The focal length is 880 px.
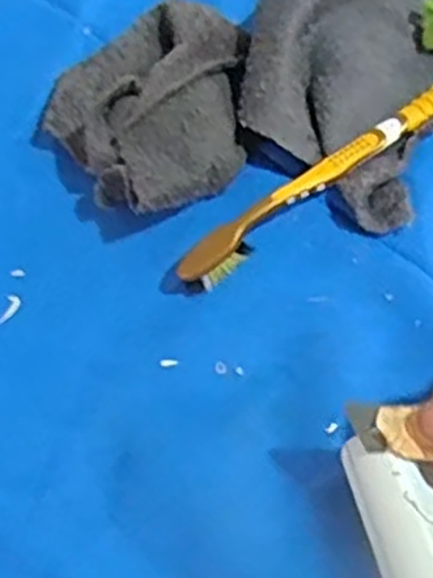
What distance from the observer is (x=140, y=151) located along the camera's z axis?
39.3 cm

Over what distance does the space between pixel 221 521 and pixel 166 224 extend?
0.464 feet

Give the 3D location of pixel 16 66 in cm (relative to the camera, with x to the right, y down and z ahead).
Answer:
(-10.1, -11.2, 45.7)

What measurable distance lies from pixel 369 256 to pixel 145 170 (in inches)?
4.16

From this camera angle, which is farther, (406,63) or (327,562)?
(406,63)

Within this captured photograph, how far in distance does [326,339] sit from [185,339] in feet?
0.201

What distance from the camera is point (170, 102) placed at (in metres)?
0.397

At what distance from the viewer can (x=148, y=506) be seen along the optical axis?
0.349 meters

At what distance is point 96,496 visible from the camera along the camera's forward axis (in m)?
0.356

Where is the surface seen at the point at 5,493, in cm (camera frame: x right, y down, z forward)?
(-8.7, 8.5, 36.2)

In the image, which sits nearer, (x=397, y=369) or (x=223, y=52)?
(x=397, y=369)

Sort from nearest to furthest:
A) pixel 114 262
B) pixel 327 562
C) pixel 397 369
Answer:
pixel 327 562
pixel 397 369
pixel 114 262

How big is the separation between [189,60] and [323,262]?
0.112m

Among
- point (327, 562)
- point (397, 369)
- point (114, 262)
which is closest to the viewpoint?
point (327, 562)

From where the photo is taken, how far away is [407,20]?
1.417 feet

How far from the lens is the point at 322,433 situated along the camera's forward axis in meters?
0.354

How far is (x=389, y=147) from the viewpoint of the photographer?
0.405m

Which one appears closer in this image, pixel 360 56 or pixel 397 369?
pixel 397 369

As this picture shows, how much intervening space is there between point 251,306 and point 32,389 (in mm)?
102

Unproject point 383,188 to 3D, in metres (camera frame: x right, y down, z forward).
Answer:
(0.075, -0.045, 0.394)

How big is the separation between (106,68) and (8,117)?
5.4 centimetres

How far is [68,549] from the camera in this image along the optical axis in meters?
0.349

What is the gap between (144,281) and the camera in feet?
1.310
